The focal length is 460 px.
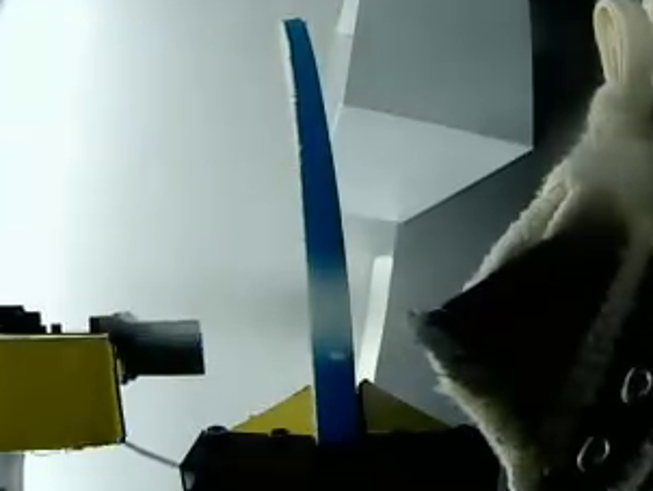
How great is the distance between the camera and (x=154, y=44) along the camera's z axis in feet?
5.048

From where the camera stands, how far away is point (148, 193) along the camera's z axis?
152.9cm

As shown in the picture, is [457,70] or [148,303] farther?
[148,303]

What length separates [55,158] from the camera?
1.505m

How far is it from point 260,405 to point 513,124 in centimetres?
145.5

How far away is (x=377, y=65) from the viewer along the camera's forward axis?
0.289 metres

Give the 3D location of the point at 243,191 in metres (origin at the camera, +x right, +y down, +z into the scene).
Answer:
(-0.288, -0.185, 1.554)

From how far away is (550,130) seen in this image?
0.276m

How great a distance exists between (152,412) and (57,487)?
632 mm

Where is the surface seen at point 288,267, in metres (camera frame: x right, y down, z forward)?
(-0.130, 0.074, 1.561)

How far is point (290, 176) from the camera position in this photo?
1565 millimetres

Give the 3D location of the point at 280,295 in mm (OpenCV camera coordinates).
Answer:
(-160, 170, 1558)

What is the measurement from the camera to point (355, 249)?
1.593m

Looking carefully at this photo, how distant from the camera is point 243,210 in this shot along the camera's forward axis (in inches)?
61.14

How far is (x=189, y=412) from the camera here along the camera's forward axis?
1.520m

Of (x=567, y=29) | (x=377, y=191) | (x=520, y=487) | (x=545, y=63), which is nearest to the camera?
(x=520, y=487)

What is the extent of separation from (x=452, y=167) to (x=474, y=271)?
3.59 inches

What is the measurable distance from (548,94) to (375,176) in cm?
19.3

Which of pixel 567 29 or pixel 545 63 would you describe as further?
pixel 545 63

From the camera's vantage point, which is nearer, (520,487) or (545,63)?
(520,487)

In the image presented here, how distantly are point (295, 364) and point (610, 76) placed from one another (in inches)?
60.63

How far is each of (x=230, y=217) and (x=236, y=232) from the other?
5.7cm

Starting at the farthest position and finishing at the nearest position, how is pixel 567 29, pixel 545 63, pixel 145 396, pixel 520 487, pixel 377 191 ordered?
1. pixel 145 396
2. pixel 377 191
3. pixel 545 63
4. pixel 567 29
5. pixel 520 487
